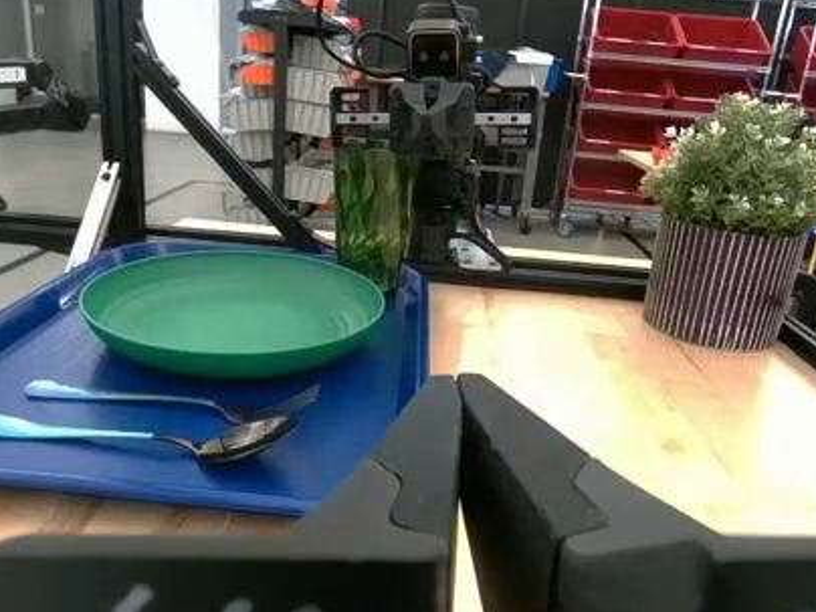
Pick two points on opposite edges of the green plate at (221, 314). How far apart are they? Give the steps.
True span ~ 23.0 cm
Edges: (83, 315), (380, 315)
Span in pixels = 380 - 83 = 297 px
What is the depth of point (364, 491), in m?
0.07
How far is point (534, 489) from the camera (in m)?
0.07
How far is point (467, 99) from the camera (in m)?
0.55
